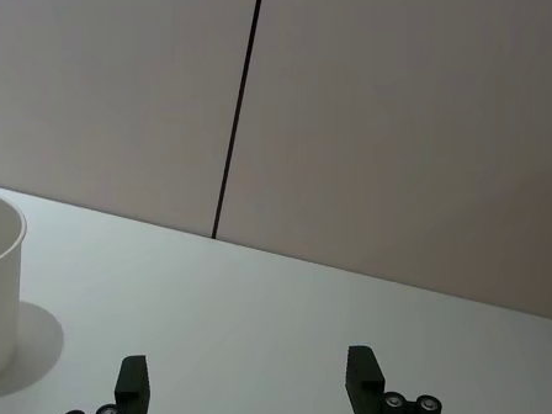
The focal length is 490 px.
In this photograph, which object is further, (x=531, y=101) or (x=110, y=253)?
(x=110, y=253)

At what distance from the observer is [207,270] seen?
475 millimetres

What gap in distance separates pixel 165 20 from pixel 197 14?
2.9 centimetres

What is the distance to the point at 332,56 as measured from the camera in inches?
16.28

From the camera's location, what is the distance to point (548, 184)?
45.5 cm

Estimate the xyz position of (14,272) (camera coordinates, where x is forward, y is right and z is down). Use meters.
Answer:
(0.285, -0.161, 0.041)

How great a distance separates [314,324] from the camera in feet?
1.465

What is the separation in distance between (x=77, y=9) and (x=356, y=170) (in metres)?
0.287

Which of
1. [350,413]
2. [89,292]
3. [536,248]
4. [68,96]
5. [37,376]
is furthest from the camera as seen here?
[536,248]

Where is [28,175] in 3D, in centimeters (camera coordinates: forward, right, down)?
(49.7, -26.3, -3.4)

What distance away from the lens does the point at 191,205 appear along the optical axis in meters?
0.501

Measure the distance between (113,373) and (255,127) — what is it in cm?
24.5

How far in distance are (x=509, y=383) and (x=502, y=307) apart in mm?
108

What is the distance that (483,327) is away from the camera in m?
0.499

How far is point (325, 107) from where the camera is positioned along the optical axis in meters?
0.436

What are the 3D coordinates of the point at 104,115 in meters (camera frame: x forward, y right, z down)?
(0.457, -0.165, -0.088)

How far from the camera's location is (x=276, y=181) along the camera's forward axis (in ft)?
1.570

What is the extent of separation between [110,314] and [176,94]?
205mm

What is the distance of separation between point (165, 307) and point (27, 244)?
0.152m

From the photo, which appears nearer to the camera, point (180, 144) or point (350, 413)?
point (350, 413)

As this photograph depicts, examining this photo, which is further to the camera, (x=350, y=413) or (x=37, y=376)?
(x=350, y=413)

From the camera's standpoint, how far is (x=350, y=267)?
1.718 ft

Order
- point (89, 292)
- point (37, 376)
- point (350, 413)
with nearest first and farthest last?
point (37, 376), point (350, 413), point (89, 292)
